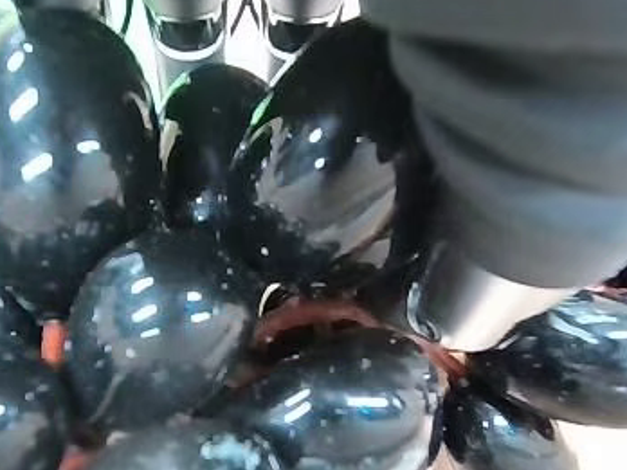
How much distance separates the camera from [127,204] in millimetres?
70

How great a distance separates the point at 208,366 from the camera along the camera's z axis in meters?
0.07

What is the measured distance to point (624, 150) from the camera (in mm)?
54

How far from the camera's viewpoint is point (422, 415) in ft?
0.24

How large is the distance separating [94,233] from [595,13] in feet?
0.18

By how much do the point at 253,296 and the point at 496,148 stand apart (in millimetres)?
32

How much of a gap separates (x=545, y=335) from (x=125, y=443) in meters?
0.07

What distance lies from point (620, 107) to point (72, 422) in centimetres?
6.4

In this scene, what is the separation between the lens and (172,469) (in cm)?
5.8

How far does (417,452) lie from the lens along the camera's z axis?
7.4 cm

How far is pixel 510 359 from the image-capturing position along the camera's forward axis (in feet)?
0.31

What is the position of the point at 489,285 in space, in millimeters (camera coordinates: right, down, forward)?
(22, 7, 73)

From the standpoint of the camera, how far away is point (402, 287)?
81 mm

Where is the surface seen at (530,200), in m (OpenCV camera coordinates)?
(0.022, -0.003, 0.062)

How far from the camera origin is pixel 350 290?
0.264 feet

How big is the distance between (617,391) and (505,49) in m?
0.06

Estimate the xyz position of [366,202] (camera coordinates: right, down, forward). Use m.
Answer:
(0.006, -0.004, 0.070)
